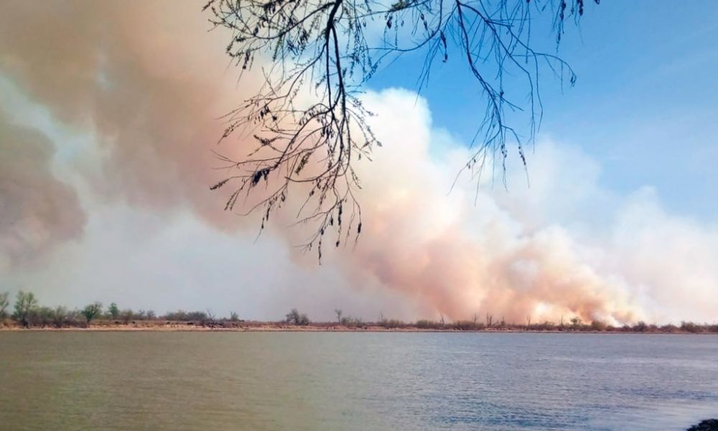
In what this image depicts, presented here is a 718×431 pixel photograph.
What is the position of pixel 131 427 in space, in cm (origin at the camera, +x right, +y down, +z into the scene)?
(-791, 734, 2195)

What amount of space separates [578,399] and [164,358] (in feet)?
121

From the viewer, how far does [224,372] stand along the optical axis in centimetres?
4338

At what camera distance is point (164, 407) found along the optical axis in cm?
2600

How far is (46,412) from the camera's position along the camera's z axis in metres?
24.4

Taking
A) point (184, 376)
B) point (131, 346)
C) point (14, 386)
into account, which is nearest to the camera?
point (14, 386)

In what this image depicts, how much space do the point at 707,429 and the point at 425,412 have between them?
10.9 metres

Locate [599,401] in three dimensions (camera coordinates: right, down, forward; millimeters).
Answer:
(12601, 9776, 33188)

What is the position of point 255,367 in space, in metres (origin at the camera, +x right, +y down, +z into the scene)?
(-8.14, 11.92, 49.66)

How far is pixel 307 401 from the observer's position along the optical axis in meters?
29.7

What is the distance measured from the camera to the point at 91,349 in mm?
67875

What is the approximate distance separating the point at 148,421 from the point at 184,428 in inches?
80.3

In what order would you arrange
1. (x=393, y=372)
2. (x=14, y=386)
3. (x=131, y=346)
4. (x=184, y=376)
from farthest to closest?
(x=131, y=346)
(x=393, y=372)
(x=184, y=376)
(x=14, y=386)

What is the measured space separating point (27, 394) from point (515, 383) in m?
28.6

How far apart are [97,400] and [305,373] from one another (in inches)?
781

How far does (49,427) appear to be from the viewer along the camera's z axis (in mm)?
21469

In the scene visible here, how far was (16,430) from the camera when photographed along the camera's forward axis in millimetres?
20891

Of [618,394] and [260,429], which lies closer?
[260,429]

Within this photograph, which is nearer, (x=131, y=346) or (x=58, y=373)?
(x=58, y=373)

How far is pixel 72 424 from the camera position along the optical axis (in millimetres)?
22328

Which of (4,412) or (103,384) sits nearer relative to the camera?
(4,412)

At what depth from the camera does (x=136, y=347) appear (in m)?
76.9

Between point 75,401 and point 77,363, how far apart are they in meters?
23.1
